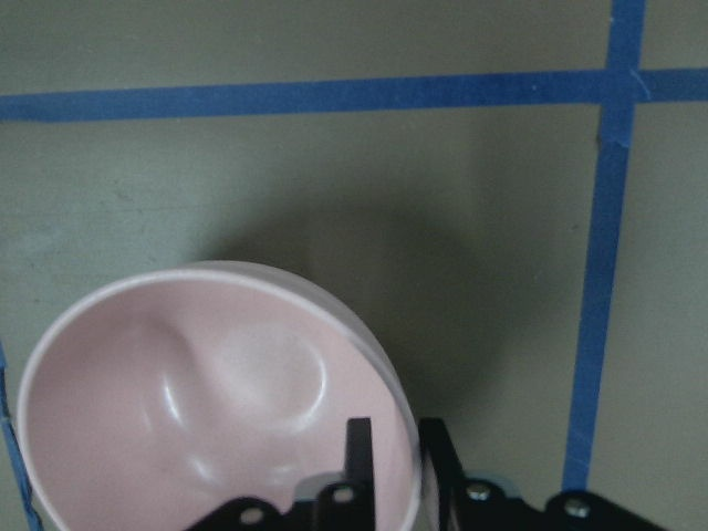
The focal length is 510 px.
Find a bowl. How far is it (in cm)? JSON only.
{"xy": [166, 387], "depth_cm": 18.3}
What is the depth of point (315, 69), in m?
0.168
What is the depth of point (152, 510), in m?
0.172
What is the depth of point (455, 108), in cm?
16.8
